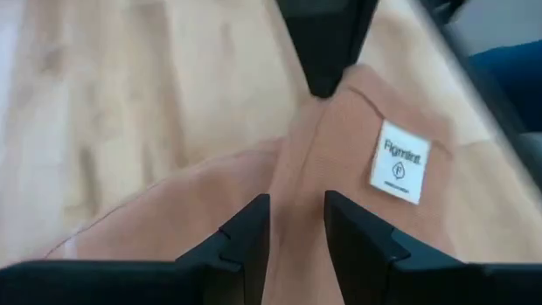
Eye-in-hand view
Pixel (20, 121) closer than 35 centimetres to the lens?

yes

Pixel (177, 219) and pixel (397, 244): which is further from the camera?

pixel (177, 219)

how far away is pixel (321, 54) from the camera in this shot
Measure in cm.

12.4

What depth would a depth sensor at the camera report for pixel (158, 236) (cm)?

19.4

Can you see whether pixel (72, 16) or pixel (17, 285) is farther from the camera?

pixel (72, 16)

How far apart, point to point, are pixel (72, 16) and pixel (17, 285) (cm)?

29.9

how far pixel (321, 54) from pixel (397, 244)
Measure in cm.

8.8

